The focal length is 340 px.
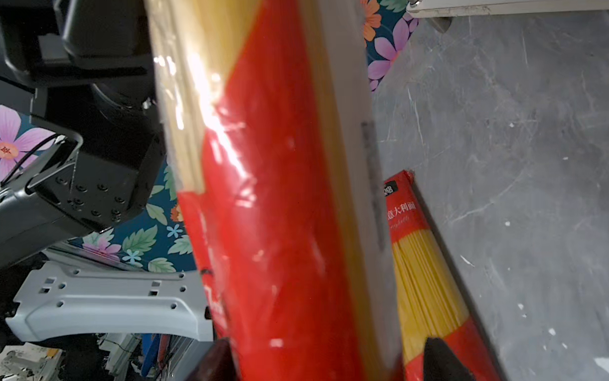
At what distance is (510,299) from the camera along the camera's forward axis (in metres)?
0.28

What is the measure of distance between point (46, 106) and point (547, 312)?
37.6cm

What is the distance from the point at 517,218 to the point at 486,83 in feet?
0.57

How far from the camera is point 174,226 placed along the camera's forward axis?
2.362 ft

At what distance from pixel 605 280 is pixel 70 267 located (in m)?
0.49

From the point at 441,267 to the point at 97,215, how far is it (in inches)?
11.84

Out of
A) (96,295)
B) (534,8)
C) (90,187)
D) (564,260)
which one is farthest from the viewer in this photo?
(96,295)

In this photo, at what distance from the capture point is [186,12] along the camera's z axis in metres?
0.06

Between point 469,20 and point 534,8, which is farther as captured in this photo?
point 469,20

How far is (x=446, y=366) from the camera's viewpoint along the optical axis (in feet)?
0.27

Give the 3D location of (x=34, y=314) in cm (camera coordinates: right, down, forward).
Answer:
(-25.9, 11.1, 35.6)

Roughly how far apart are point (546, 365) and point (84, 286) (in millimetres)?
426

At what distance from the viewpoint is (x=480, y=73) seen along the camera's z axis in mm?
406

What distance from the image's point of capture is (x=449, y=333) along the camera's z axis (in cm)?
28.9

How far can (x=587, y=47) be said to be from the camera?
304 mm

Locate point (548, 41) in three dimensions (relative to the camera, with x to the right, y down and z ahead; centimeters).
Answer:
(26.8, -15.3, 34.2)

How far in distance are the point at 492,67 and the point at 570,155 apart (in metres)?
0.16

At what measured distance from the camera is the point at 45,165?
0.26m

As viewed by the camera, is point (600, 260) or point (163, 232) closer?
point (600, 260)

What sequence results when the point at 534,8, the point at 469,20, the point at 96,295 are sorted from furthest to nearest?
the point at 469,20, the point at 96,295, the point at 534,8

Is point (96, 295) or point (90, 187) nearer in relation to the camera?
point (90, 187)

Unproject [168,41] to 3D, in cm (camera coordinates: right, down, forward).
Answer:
(-2.6, -2.7, 6.5)

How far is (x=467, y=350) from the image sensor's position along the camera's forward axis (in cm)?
27.6
